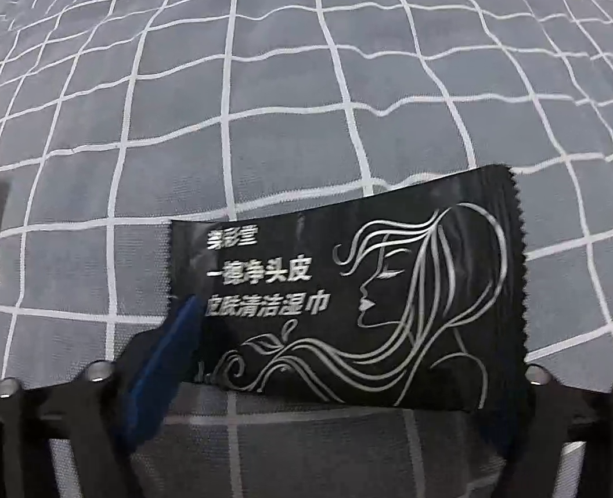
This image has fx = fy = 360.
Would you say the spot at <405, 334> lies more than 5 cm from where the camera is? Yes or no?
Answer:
yes
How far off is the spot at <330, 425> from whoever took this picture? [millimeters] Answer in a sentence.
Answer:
Relative to the camera, the spot at <330, 425> sits at a depth of 87 mm.
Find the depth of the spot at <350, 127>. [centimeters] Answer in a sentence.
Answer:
The spot at <350, 127> appears at a camera distance of 12.9 cm.
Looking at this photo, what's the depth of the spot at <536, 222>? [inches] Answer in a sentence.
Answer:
Along the camera's viewing axis, the spot at <536, 222> is 4.5 in out.
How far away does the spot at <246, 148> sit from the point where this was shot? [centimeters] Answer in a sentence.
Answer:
From the lens, the spot at <246, 148> is about 12.7 cm away.
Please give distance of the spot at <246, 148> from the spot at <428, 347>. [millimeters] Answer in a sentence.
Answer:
distance from the spot at <246, 148> to the spot at <428, 347> is roughly 93 mm
